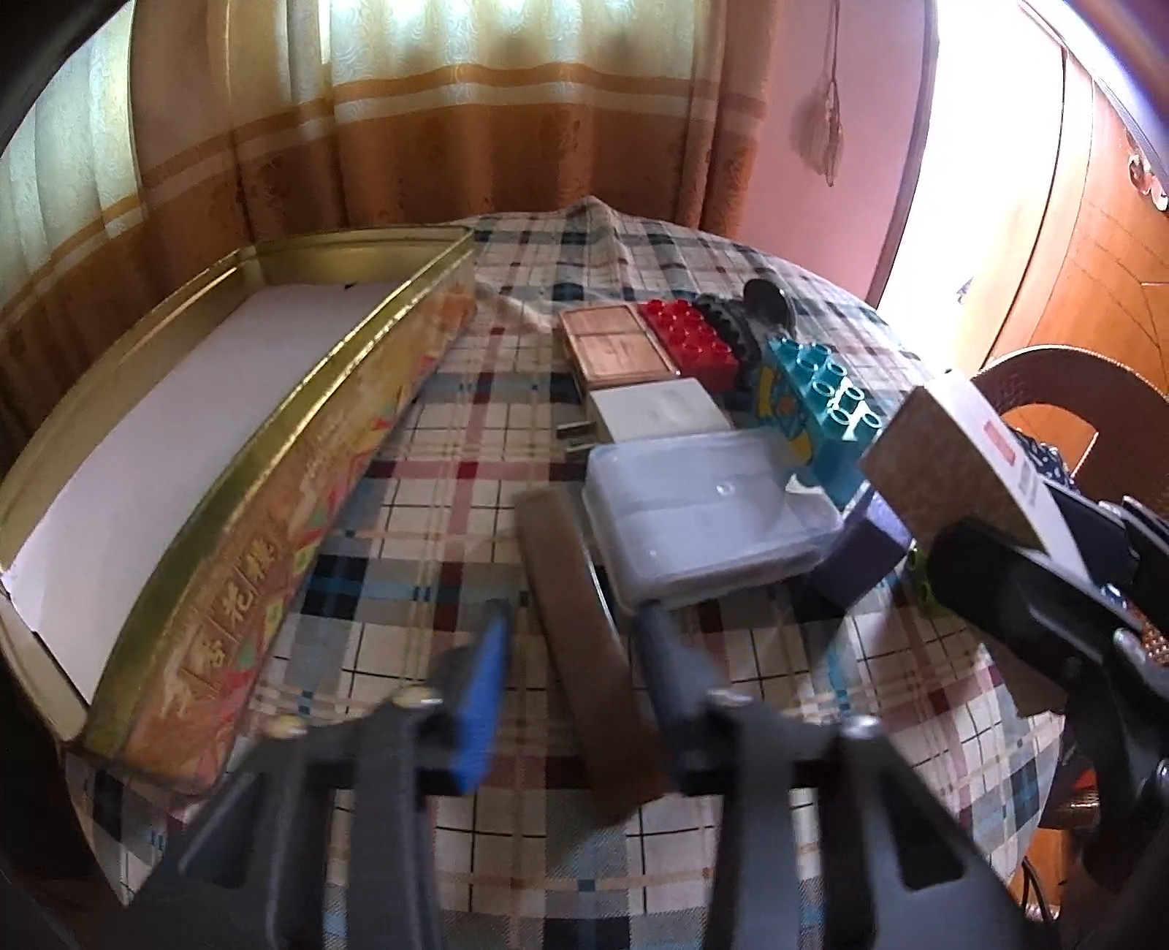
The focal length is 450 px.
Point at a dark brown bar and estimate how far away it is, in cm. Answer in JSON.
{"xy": [619, 743], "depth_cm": 9.8}
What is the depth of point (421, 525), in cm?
15.2
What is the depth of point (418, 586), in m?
0.14
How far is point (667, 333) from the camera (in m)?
0.21
